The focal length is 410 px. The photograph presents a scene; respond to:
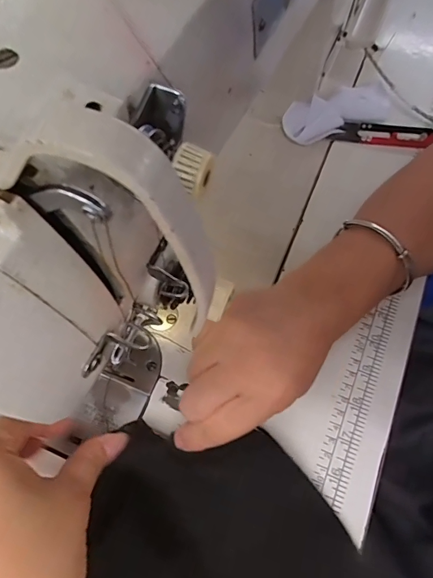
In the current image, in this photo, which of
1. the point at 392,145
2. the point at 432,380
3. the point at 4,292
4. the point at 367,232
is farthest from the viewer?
the point at 432,380

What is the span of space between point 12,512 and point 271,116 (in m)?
0.36

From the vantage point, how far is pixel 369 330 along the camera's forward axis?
31.4cm

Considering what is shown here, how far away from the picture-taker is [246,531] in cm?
26.3

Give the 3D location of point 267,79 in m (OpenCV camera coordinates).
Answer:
(0.043, -0.177, 0.344)

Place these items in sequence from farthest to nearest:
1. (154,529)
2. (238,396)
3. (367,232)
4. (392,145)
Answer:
1. (392,145)
2. (367,232)
3. (154,529)
4. (238,396)

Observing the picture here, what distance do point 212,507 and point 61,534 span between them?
10.5 centimetres

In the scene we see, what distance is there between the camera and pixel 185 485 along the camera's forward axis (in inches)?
10.59

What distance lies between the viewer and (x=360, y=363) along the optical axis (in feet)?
1.00

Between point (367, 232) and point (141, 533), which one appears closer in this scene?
point (141, 533)

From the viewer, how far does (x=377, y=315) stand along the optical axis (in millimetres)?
318

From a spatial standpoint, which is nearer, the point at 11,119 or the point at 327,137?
the point at 11,119

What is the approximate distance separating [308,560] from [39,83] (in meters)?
0.29

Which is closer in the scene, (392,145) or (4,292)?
(4,292)

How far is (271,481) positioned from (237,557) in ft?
0.16

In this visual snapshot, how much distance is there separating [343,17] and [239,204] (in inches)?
9.97

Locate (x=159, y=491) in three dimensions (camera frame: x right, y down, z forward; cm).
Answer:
(-3.7, 13.1, 26.4)

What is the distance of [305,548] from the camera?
0.852 ft

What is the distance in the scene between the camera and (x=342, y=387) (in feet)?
0.98

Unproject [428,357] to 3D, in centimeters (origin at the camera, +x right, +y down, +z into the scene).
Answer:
(24.3, 7.9, 46.7)

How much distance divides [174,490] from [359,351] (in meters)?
0.17

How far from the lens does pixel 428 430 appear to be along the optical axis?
42.6cm

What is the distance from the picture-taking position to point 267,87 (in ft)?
1.16
